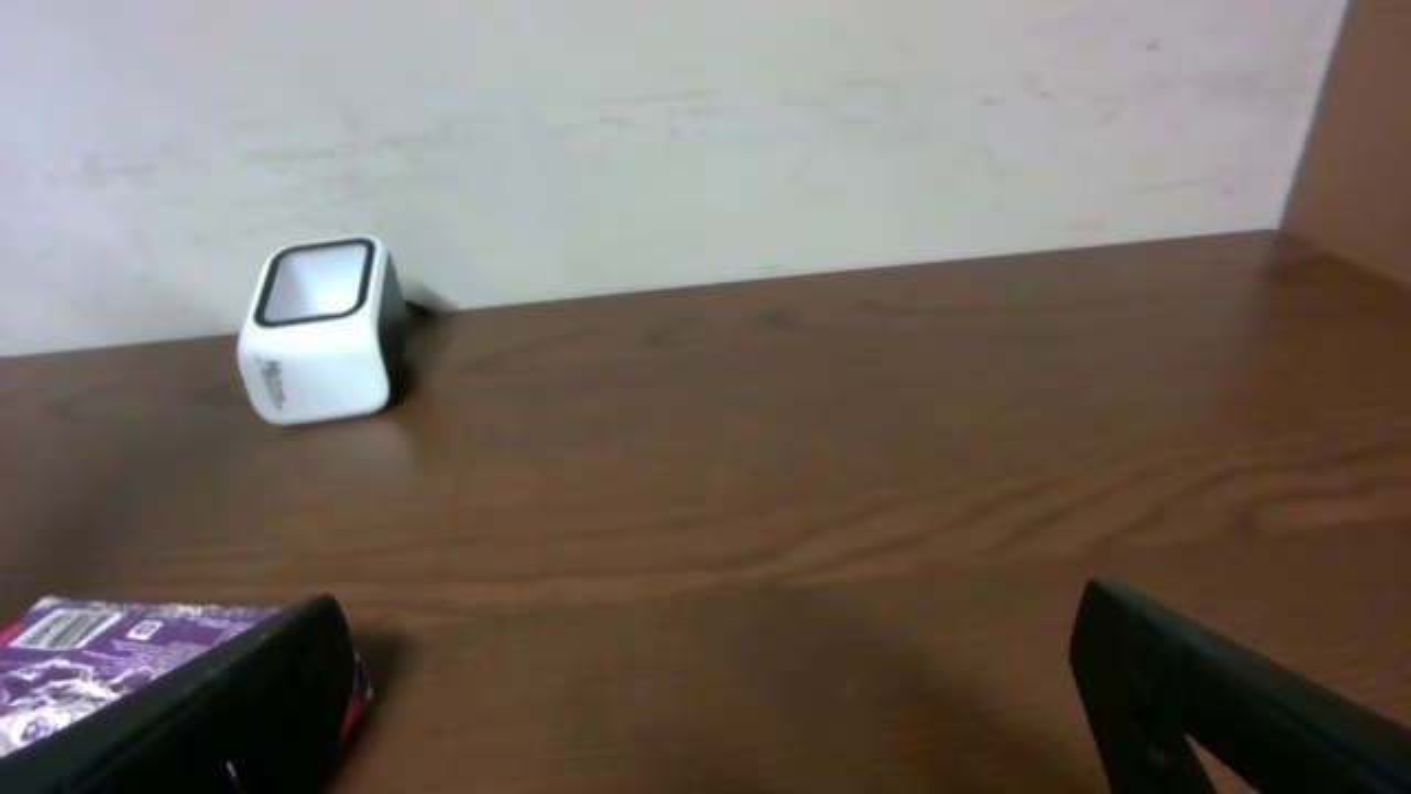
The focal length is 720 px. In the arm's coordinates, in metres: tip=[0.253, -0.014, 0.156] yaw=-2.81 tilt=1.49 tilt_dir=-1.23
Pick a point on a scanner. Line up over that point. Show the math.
Scanner: at (314, 331)
Spot straight below the gripper: below the picture
Offset right in the picture ≈ -0.250 m
Offset up in the picture ≈ 0.336 m
Picture right, in the arm's axes = (cos(yaw), sin(yaw)) = (cos(-2.81), sin(-2.81)) = (-0.946, -0.326)
Picture up, in the arm's axes = (-sin(yaw), cos(yaw)) = (0.326, -0.946)
Move = offset right × picture right + offset up × picture up = -0.250 × (-0.946, -0.326) + 0.336 × (0.326, -0.946) = (0.346, -0.236) m
New position = tip + move = (0.253, -0.014) + (0.346, -0.236) = (0.599, -0.250) m
Length of the move = √(0.346² + (-0.236)²) = 0.419 m
Lined up to begin with (within 0.02 m)? 0.419 ≥ 0.02, so no
